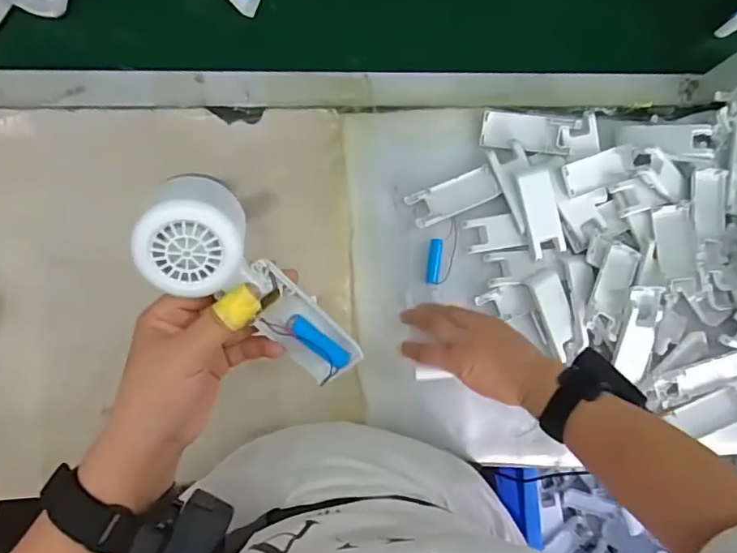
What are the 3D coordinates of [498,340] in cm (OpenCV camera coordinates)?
(11.9, 5.8, 49.8)

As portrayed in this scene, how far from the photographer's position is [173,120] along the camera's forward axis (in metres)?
0.59

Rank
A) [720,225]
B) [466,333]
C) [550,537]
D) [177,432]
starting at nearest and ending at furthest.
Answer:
[177,432] < [466,333] < [720,225] < [550,537]

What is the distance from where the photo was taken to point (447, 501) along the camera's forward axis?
1.400 feet

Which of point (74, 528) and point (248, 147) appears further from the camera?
point (248, 147)

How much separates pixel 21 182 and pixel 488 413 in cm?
54.9

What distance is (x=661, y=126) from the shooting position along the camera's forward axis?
606mm

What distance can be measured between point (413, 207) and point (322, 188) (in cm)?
10.4

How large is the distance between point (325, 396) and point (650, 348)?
0.35 m

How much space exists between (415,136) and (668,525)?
0.43 meters

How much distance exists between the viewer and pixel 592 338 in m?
0.60

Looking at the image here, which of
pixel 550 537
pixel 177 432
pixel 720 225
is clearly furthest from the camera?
pixel 550 537

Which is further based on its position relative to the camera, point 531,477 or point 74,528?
point 531,477

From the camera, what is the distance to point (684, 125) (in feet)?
1.97

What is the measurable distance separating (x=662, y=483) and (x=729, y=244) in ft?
1.01

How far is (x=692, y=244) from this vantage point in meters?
0.58

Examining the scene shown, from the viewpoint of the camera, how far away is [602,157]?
1.931 feet

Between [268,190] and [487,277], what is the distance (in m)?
0.26

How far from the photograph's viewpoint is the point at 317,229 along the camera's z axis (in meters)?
0.60

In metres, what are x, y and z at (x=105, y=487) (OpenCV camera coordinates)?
(-0.146, 0.117, 0.303)

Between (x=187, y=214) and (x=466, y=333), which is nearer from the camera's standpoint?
(x=187, y=214)

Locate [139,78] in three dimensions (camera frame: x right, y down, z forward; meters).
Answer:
(-0.250, -0.216, 0.591)

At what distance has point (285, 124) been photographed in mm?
603
